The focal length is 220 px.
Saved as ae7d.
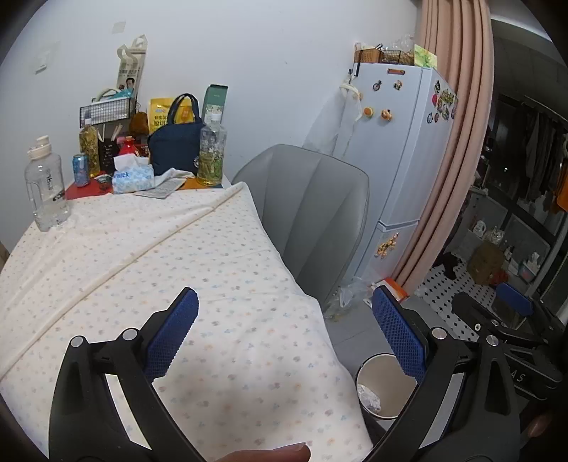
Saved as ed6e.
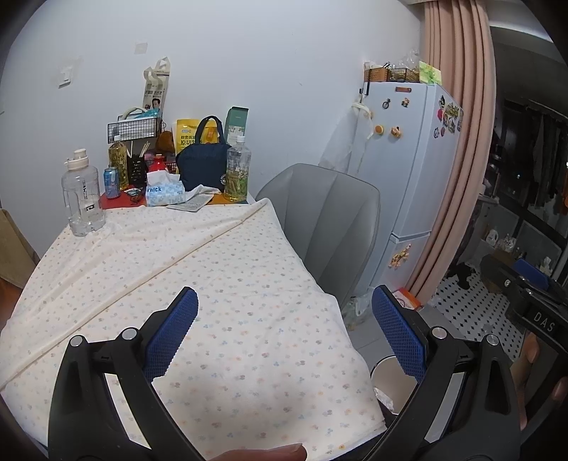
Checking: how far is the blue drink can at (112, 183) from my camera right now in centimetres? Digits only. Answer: 61.2
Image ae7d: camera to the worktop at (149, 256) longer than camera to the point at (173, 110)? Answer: No
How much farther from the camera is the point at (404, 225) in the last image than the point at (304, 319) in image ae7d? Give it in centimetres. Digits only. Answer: 72.7
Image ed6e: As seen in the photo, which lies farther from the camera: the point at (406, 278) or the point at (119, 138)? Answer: point at (406, 278)
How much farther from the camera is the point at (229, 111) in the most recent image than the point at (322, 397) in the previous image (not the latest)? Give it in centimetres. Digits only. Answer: 76.5
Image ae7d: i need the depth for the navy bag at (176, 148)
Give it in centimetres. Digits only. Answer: 63.2
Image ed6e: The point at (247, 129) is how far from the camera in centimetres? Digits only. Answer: 106.2
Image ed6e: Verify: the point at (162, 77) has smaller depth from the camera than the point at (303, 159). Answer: Yes
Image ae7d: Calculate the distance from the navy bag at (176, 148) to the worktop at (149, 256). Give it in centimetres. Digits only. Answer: 43.9
